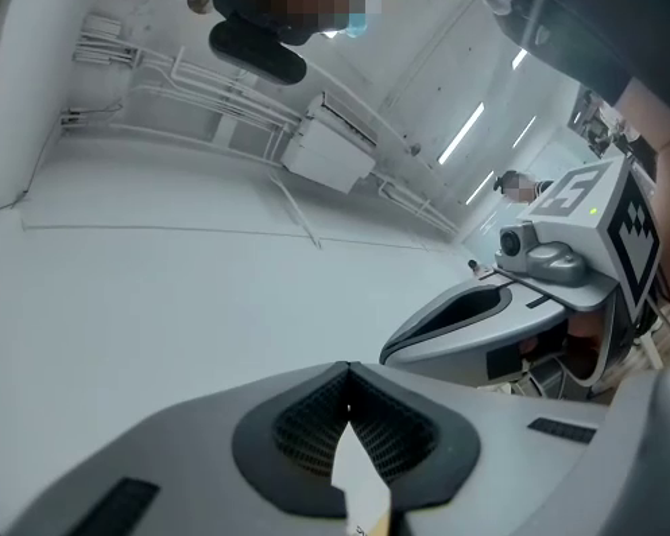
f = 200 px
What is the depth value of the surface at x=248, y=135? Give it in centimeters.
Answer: 165.9 centimeters
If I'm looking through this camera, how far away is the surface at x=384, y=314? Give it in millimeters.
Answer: 1282 millimeters
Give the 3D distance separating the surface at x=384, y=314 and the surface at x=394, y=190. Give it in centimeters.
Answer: 202.5 centimeters
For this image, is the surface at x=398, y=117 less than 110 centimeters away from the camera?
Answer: No
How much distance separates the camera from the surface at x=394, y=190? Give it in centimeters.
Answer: 266.5 centimeters
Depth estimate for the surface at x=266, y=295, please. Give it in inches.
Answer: 35.0 inches
